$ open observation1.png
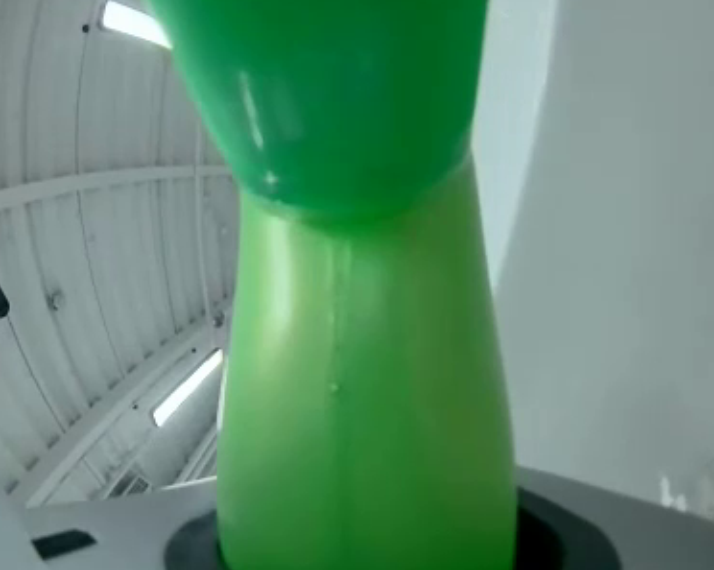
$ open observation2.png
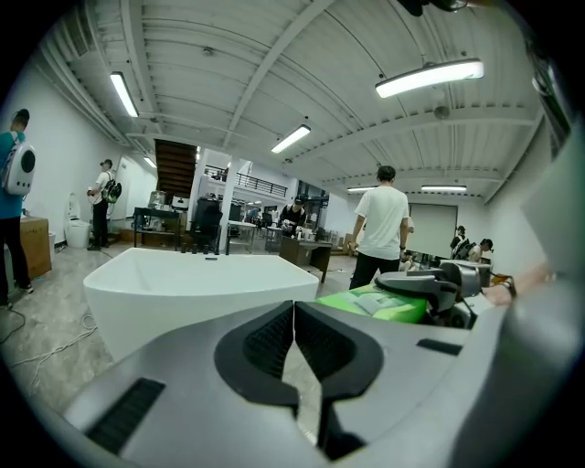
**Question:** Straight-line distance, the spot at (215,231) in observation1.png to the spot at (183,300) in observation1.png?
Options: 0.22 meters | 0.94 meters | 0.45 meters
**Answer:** 0.94 meters

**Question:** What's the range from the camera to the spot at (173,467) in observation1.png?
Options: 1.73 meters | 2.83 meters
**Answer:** 2.83 meters

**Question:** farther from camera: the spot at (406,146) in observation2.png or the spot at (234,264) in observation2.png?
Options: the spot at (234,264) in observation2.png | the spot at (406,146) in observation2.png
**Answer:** the spot at (406,146) in observation2.png

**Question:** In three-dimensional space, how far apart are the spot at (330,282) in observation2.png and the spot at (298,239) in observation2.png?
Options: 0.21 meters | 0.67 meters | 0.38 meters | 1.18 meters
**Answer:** 1.18 meters

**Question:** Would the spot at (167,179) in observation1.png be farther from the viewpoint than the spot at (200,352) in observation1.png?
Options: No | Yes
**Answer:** No

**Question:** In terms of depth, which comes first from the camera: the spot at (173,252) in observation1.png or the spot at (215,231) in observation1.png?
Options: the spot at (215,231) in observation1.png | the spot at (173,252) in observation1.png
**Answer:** the spot at (173,252) in observation1.png

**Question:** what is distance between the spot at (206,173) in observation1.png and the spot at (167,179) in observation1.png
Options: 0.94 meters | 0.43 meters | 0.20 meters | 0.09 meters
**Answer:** 0.43 meters

